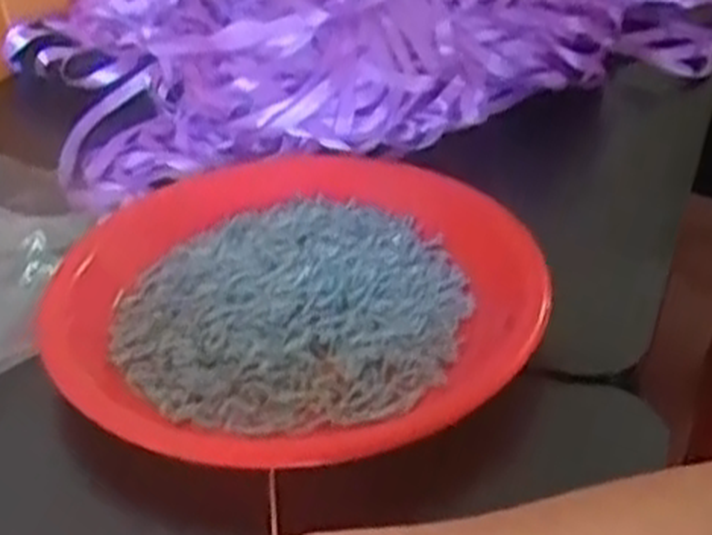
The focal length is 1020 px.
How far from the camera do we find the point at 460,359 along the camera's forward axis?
18.00 inches

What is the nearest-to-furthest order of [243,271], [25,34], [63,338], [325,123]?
[63,338]
[243,271]
[325,123]
[25,34]

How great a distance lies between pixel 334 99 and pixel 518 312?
0.616 ft

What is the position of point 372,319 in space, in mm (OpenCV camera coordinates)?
(8, 24, 469)

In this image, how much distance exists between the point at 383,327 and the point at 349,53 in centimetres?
20.1

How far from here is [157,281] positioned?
51.0 cm

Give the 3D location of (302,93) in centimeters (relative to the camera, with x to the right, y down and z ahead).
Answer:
(-3.1, -10.2, 59.8)

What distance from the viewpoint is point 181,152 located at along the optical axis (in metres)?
0.61

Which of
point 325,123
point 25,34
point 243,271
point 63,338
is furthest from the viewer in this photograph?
point 25,34

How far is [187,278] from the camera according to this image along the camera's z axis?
0.50m

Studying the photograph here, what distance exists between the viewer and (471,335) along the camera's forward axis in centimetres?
46.5

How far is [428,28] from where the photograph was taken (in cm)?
59.7

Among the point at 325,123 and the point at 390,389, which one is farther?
the point at 325,123

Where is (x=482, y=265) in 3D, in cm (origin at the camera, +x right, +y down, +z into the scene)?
(6.1, -0.1, 48.8)

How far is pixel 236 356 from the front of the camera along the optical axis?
452 millimetres

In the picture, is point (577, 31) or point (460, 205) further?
point (577, 31)

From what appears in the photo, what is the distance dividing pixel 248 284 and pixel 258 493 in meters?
0.11

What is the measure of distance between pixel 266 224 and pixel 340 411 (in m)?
0.13

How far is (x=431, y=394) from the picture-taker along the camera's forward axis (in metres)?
0.43

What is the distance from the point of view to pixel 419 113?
593mm

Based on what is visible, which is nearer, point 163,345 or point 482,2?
point 163,345

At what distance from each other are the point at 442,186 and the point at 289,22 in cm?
15.0
